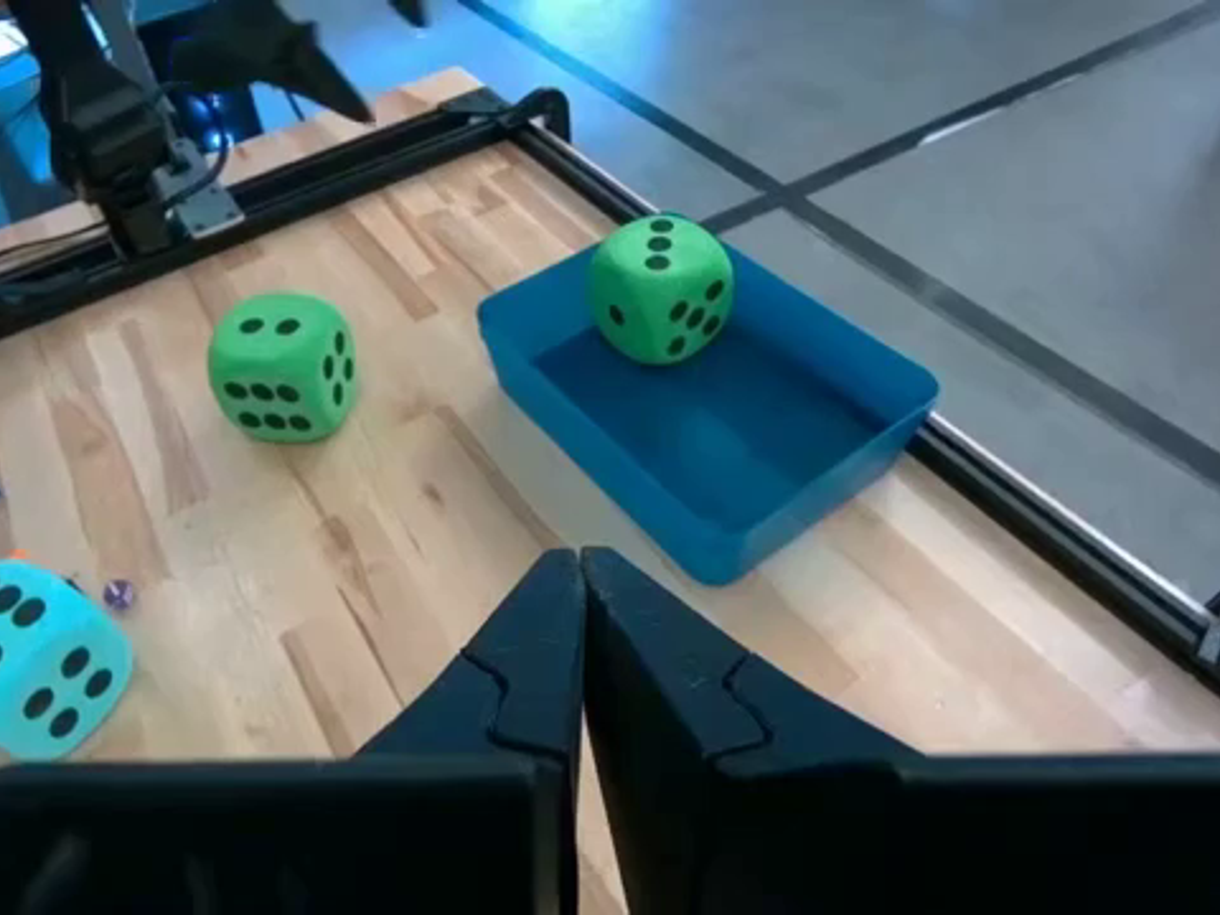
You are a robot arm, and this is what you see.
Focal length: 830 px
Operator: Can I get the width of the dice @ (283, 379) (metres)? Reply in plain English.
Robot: The breadth of the dice @ (283, 379) is about 0.100 m.
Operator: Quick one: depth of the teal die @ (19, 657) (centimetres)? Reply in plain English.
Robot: In camera coordinates, the teal die @ (19, 657) has a depth of 41.1 cm.
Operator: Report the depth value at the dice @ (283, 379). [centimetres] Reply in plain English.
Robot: Relative to the camera, the dice @ (283, 379) sits at a depth of 55.2 cm.
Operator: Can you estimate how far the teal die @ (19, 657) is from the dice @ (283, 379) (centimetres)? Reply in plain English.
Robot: Taking depth into account, the dice @ (283, 379) and the teal die @ (19, 657) are 22.7 cm apart.
